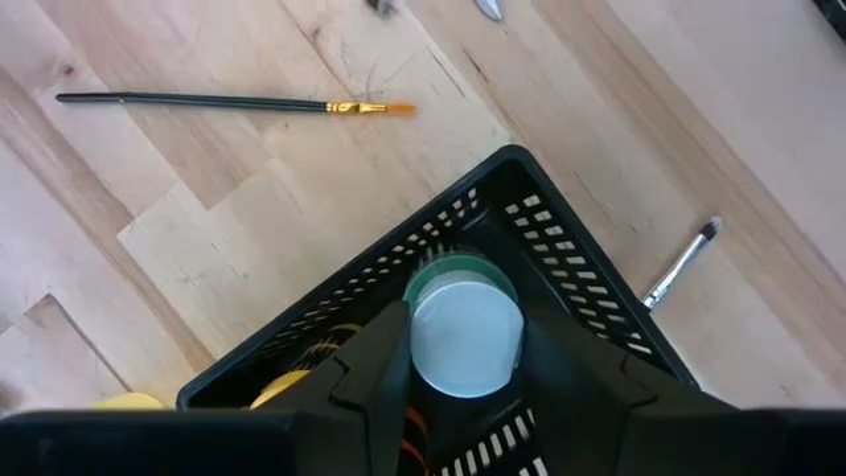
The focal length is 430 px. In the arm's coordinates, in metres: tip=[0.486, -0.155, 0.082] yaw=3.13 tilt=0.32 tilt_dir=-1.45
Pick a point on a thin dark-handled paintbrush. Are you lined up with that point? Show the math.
Thin dark-handled paintbrush: pixel (226, 101)
Where the gripper would land: (466, 316)
Offset right in the image ~ -0.108 m
Offset up in the image ~ 0.082 m
Image right, in the arm's axes = (cos(yaw), sin(yaw)) = (cos(3.13), sin(3.13)) = (-1.000, 0.012)
Image up, in the arm's axes = (-sin(yaw), cos(yaw)) = (-0.012, -1.000)
Move = offset right * image right + offset up * image up = -0.108 * (-1.000, 0.012) + 0.082 * (-0.012, -1.000) = (0.107, -0.083) m
New position = tip + move = (0.486, -0.155) + (0.107, -0.083) = (0.593, -0.238) m
Length of the move = sqrt(0.107**2 + (-0.083)**2) = 0.135 m
Lined up (within 0.02 m)? 0.135 >= 0.02, so no
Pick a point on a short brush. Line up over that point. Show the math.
Short brush: pixel (680, 265)
Where the gripper would land: (466, 316)
Offset right in the image ~ 0.102 m
Offset up in the image ~ 0.005 m
Image right, in the arm's axes = (cos(yaw), sin(yaw)) = (cos(3.13), sin(3.13)) = (-1.000, 0.012)
Image up, in the arm's axes = (-sin(yaw), cos(yaw)) = (-0.012, -1.000)
Move = offset right * image right + offset up * image up = 0.102 * (-1.000, 0.012) + 0.005 * (-0.012, -1.000) = (-0.102, -0.004) m
New position = tip + move = (0.486, -0.155) + (-0.102, -0.004) = (0.384, -0.159) m
Length of the move = sqrt((-0.102)**2 + (-0.004)**2) = 0.102 m
Lined up to begin with (within 0.02 m)? 0.102 >= 0.02, so no
